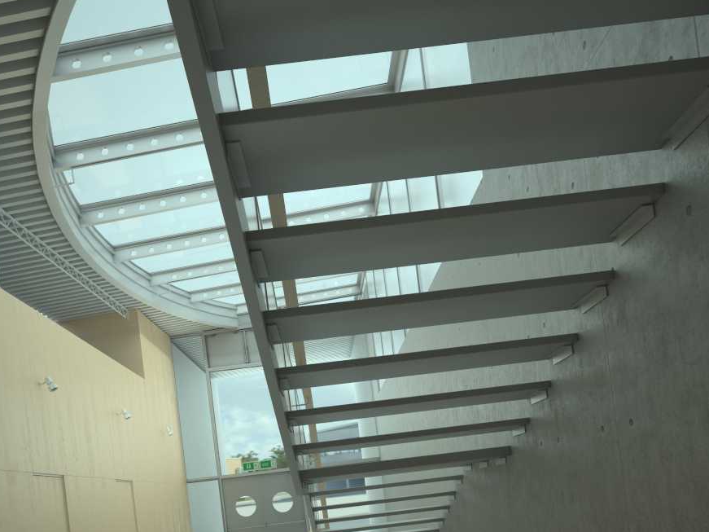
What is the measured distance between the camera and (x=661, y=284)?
273cm

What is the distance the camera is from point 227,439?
1622 centimetres

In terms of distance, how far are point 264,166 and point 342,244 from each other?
452 mm

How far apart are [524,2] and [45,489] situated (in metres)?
7.75

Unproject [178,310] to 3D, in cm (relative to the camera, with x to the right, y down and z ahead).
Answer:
(-369, 90, 1487)

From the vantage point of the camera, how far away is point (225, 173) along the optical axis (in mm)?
2269

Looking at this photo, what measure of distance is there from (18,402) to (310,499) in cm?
364

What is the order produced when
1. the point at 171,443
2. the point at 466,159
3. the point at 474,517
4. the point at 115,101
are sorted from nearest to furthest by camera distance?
the point at 466,159 < the point at 474,517 < the point at 115,101 < the point at 171,443

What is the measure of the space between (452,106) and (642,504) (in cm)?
179

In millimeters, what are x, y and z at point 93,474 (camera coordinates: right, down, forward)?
(-3787, 2884, 9517)

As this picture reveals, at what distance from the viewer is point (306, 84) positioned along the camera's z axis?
8895mm

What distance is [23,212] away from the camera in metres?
9.25

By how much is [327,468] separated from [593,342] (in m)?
2.15

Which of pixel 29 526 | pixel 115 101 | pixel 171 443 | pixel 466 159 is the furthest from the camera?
pixel 171 443

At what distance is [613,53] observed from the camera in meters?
3.18

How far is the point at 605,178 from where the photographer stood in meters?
3.24

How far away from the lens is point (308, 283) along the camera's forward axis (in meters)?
16.6

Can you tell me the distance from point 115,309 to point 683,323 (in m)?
12.1

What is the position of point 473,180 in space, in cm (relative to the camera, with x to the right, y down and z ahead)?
(89, -60, 571)

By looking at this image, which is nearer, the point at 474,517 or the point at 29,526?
the point at 474,517

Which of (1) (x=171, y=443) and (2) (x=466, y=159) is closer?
(2) (x=466, y=159)

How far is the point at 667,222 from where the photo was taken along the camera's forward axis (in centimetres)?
270

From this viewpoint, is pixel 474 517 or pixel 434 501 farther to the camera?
pixel 434 501
